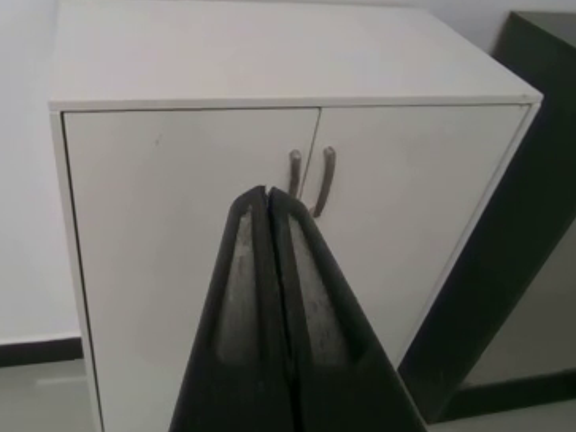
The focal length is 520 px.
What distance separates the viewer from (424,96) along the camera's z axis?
471 millimetres

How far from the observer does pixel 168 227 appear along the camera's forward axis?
46.4 centimetres

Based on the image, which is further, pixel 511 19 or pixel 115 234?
pixel 511 19

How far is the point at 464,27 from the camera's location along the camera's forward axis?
2.374 ft

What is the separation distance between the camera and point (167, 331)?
562mm

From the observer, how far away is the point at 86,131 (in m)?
0.377

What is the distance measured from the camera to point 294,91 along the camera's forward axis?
1.407 feet

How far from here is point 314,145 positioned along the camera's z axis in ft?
1.507

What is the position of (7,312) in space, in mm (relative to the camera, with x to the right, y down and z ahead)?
(-462, 158, 806)

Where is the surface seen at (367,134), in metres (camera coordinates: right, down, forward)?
(0.068, -0.072, 0.473)

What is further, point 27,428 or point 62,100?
point 27,428

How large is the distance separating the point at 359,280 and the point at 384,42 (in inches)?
10.24

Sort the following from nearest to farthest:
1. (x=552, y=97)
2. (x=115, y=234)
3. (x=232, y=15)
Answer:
(x=115, y=234)
(x=232, y=15)
(x=552, y=97)

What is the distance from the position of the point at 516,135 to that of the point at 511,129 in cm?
1.0

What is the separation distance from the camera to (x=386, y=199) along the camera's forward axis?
0.538 m

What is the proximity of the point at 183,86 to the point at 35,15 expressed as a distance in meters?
0.269

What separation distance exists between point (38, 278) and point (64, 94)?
513mm

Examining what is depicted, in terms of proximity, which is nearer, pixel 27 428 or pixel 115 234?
pixel 115 234

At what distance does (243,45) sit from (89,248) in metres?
0.236

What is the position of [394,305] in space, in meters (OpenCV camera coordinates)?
(0.130, 0.112, 0.671)

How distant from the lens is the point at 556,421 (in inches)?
40.96

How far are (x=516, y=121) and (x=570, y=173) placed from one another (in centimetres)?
18.9

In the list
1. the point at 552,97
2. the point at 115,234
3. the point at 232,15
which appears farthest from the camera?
the point at 552,97
